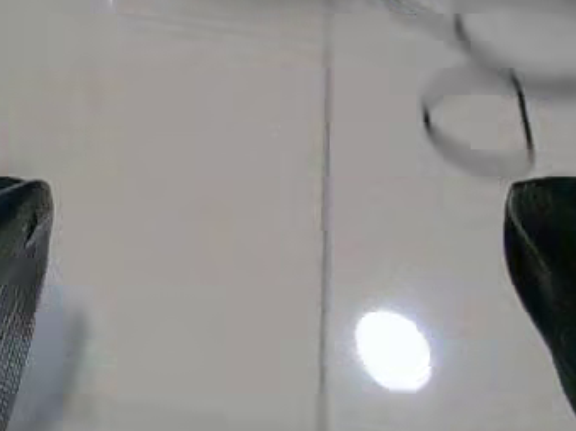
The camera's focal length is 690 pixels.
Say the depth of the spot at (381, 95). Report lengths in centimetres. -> 86.4 cm
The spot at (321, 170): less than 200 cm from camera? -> yes
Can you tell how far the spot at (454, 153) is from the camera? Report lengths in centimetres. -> 83.1 cm
